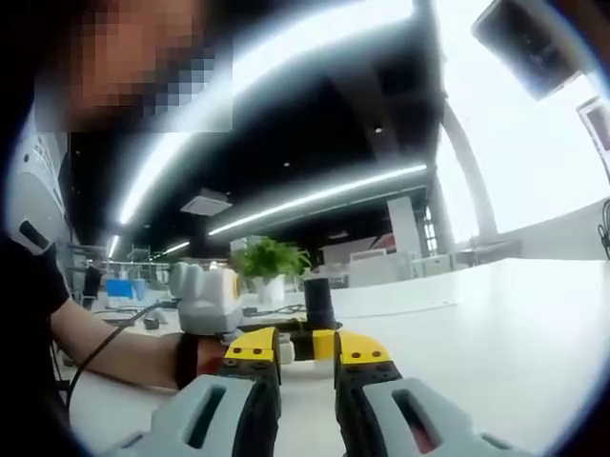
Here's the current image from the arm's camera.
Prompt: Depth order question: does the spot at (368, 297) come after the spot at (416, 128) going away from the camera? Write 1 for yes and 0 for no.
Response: 0

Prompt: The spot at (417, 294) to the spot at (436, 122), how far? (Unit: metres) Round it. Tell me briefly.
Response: Looks like 3.1 m.

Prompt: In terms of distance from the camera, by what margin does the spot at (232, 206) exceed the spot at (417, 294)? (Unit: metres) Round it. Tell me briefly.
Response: 3.9 m.

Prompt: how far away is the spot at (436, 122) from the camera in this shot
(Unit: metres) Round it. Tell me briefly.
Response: About 2.3 m.

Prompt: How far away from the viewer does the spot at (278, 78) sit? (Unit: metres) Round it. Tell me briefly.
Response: Depth: 1.7 m.

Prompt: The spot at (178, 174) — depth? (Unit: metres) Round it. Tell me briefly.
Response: Roughly 2.9 m.

